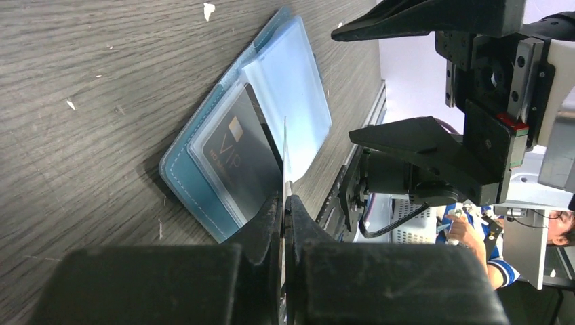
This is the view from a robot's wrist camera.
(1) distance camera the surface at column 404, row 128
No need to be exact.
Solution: Approx. 26 centimeters.
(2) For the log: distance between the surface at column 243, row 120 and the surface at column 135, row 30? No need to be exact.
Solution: Approx. 6 centimeters.
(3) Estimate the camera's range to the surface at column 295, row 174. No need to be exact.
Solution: Approx. 22 centimeters.
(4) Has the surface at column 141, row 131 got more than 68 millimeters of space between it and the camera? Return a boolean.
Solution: True
